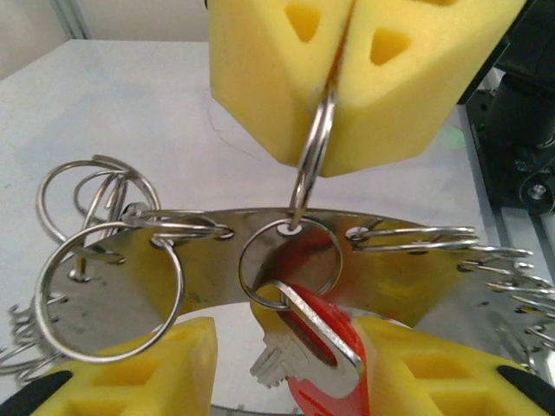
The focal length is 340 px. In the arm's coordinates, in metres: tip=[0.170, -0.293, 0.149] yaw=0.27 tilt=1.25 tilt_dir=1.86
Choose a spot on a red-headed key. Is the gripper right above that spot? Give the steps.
Red-headed key: at (325, 342)
Spot straight below the gripper: (283, 334)
Gap right in the image ≈ 0.010 m
Gap up in the image ≈ -0.009 m
Image right, in the arm's axes = (cos(yaw), sin(yaw)) = (cos(0.27), sin(0.27)) = (0.964, 0.267)
Image up, in the arm's axes = (-sin(yaw), cos(yaw)) = (-0.267, 0.964)
Move = gap right × image right + gap up × image up = 0.010 × (0.964, 0.267) + (-0.009) × (-0.267, 0.964) = (0.012, -0.006) m
Goal = tip + move = (0.170, -0.293) + (0.012, -0.006) = (0.182, -0.299) m
Length of the move = √(0.012² + (-0.006)²) = 0.013 m
Lined up (within 0.02 m)? 0.013 < 0.02, so yes
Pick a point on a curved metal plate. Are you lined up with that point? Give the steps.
Curved metal plate: at (408, 278)
Spot straight below the gripper: (283, 334)
Gap right in the image ≈ 0.035 m
Gap up in the image ≈ 0.012 m
Image right, in the arm's axes = (cos(yaw), sin(yaw)) = (cos(0.27), sin(0.27)) = (0.964, 0.267)
Image up, in the arm's axes = (-sin(yaw), cos(yaw)) = (-0.267, 0.964)
Move = gap right × image right + gap up × image up = 0.035 × (0.964, 0.267) + 0.012 × (-0.267, 0.964) = (0.031, 0.021) m
Goal = tip + move = (0.170, -0.293) + (0.031, 0.021) = (0.201, -0.272) m
Length of the move = √(0.031² + 0.021²) = 0.037 m
Lined up (within 0.02 m)? 0.037 ≥ 0.02, so no
